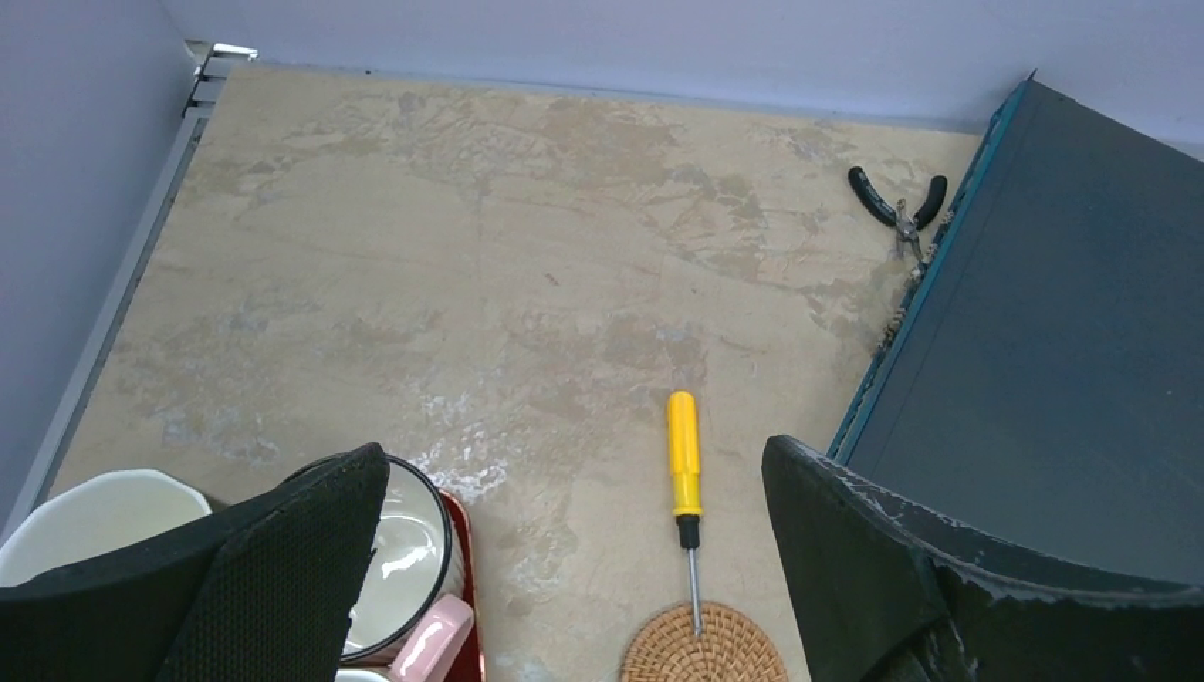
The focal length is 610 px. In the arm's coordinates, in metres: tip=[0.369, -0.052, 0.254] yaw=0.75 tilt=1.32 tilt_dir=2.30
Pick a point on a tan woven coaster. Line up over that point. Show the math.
Tan woven coaster: at (729, 654)
Going straight down, the gripper lands at: (561, 579)
Error right in the picture ≈ 0.096 m
Error up in the picture ≈ -0.039 m
Picture right, in the arm's axes = (cos(yaw), sin(yaw)) = (cos(0.75), sin(0.75)) = (0.732, 0.682)
Picture up, in the arm's axes = (-sin(yaw), cos(yaw)) = (-0.682, 0.732)
Move = error right × picture right + error up × picture up = 0.096 × (0.732, 0.682) + (-0.039) × (-0.682, 0.732) = (0.097, 0.037) m
New position = tip + move = (0.369, -0.052) + (0.097, 0.037) = (0.466, -0.015) m
Distance to move = √(0.097² + 0.037²) = 0.104 m
Lined up to begin with (within 0.02 m)? 0.104 ≥ 0.02, so no
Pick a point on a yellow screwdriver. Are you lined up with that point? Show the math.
Yellow screwdriver: at (683, 412)
Going straight down, the gripper lands at: (561, 579)
Error right in the picture ≈ 0.074 m
Error up in the picture ≈ 0.101 m
Picture right, in the arm's axes = (cos(yaw), sin(yaw)) = (cos(0.75), sin(0.75)) = (0.732, 0.682)
Picture up, in the arm's axes = (-sin(yaw), cos(yaw)) = (-0.682, 0.732)
Move = error right × picture right + error up × picture up = 0.074 × (0.732, 0.682) + 0.101 × (-0.682, 0.732) = (-0.015, 0.124) m
New position = tip + move = (0.369, -0.052) + (-0.015, 0.124) = (0.354, 0.072) m
Distance to move = √((-0.015)² + 0.124²) = 0.125 m
Lined up (within 0.02 m)? 0.125 ≥ 0.02, so no
